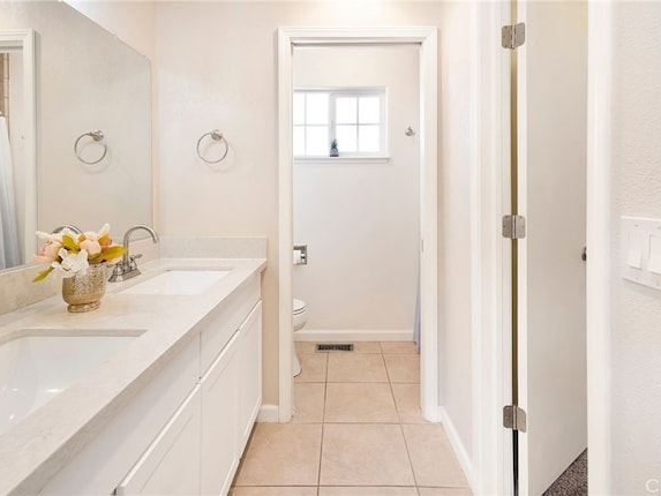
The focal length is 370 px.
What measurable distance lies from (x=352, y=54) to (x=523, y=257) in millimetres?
2499

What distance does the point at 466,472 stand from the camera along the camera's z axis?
1.57 m

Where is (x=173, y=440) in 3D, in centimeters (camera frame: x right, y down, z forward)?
(-38, 47, 91)

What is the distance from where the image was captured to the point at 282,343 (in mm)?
2027

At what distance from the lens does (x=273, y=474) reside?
162 centimetres

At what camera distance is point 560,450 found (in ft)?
4.70

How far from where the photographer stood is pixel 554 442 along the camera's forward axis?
1.40 meters

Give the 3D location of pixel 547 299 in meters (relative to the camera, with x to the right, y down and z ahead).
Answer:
(0.79, 0.19, 1.33)

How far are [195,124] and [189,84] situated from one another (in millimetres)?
212

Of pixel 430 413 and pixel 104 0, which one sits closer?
pixel 104 0

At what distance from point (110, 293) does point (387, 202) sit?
2.30m

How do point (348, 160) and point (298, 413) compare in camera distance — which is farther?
point (348, 160)

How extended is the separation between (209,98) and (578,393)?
88.1 inches

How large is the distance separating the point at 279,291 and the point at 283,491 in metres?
0.92

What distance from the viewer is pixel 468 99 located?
60.8 inches

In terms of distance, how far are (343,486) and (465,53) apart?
193cm

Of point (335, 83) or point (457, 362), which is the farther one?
point (335, 83)

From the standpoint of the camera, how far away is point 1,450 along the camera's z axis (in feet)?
1.64

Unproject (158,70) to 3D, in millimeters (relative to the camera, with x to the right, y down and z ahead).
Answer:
(-937, -967, 2033)

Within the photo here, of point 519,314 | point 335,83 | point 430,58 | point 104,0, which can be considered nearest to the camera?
point 519,314

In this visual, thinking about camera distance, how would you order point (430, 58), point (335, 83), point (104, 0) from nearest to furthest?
point (104, 0), point (430, 58), point (335, 83)

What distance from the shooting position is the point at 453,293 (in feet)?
5.88

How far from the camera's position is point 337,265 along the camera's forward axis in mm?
3226
